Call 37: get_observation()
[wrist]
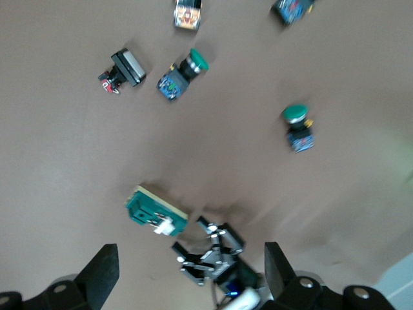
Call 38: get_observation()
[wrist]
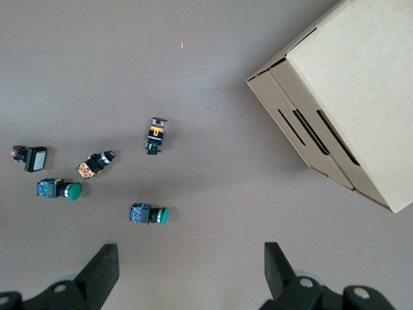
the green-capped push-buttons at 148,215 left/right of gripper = left
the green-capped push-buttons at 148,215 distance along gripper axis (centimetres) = 36.6
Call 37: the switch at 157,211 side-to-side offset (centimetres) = left by 8.1
